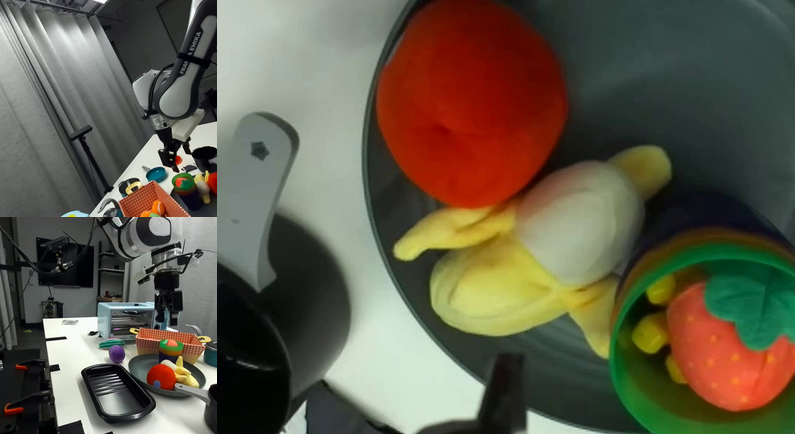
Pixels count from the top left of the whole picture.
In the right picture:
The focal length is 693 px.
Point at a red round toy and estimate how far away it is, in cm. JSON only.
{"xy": [473, 102], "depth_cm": 25.2}
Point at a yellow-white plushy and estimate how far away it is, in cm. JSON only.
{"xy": [535, 249], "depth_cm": 28.2}
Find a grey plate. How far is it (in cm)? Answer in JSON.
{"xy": [724, 3], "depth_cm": 29.5}
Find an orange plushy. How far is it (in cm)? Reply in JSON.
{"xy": [734, 363], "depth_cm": 22.7}
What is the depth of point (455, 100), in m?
0.251
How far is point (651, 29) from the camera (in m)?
0.304
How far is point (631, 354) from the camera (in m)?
0.263
